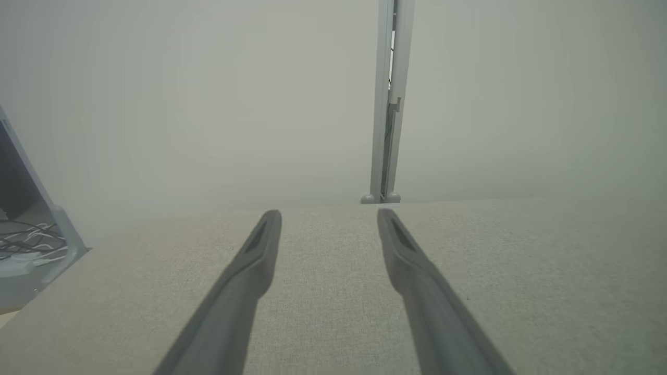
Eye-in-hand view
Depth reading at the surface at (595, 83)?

58.2 cm.

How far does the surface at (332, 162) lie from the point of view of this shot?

67.1 cm.

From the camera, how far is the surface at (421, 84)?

59.8 cm.

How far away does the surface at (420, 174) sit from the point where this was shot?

70.4 cm.

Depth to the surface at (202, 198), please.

70.3 cm.

